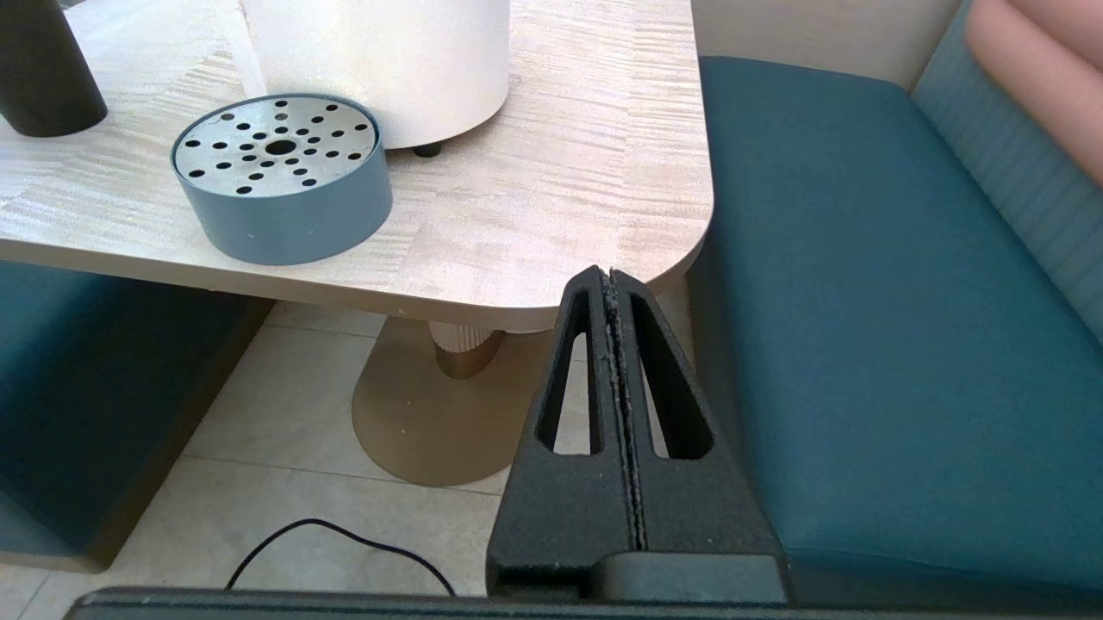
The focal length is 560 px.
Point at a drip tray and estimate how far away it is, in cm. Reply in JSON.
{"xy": [279, 176], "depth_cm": 31.9}
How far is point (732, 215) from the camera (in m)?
0.832
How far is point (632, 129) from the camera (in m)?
0.442
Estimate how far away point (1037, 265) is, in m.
0.817
